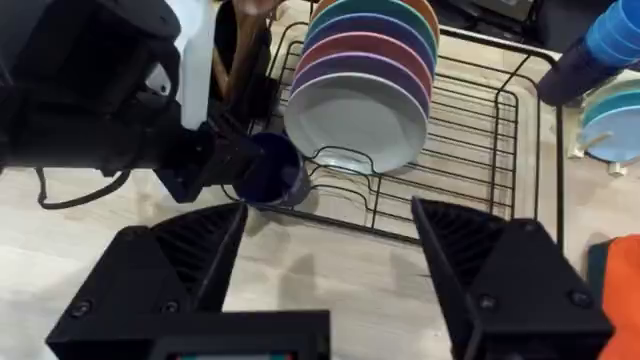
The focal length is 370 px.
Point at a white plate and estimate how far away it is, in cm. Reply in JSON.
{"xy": [352, 111], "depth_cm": 44.8}
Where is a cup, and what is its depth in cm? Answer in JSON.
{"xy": [274, 184], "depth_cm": 40.2}
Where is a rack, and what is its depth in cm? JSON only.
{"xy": [467, 166], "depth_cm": 54.7}
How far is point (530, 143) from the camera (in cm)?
57.1
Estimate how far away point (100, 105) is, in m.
0.19
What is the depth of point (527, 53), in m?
0.52
